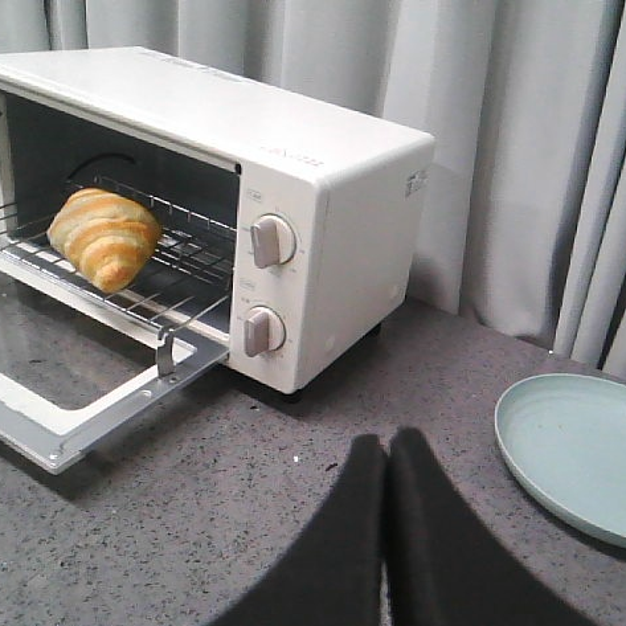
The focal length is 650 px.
Query: what is distance between the pale teal plate near <613, 459> and the bread near <103, 232>
A rough figure will do.
Result: About 0.45 m.
Query: Grasp planning: width of the bread? A rough figure will do.
Result: Probably around 0.08 m.
